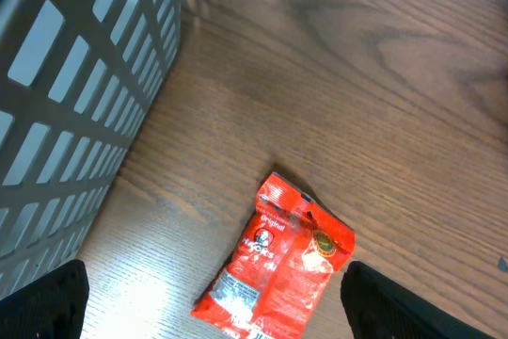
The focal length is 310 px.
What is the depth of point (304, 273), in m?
0.290
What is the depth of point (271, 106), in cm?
32.9
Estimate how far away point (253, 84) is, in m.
0.330
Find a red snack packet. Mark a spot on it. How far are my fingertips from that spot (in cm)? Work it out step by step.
Where the fingertips would meet: pixel (209, 278), depth ≈ 9.5 cm
Red snack packet: pixel (295, 248), depth ≈ 28.9 cm
Forward = object depth - fingertip depth = 28.9 - 9.5 = 19.4 cm
Right of the fingertips ≈ 7.9 cm
Down from the fingertips ≈ 4.0 cm
Straight-line distance = √(forward² + right² + down²) = √(19.4² + 7.9² + 4.0²) = 21.3 cm
